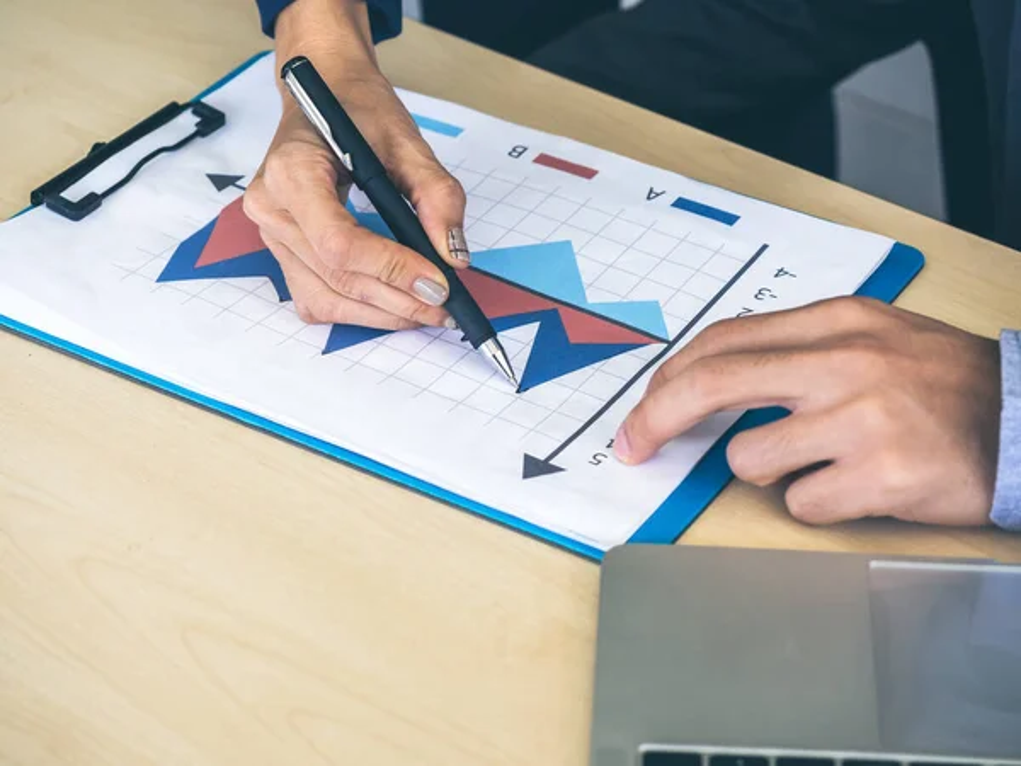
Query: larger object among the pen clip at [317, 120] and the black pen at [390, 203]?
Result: The black pen
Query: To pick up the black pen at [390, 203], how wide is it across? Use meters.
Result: Around 0.010 m
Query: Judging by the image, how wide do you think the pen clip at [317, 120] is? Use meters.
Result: Around 0.004 m
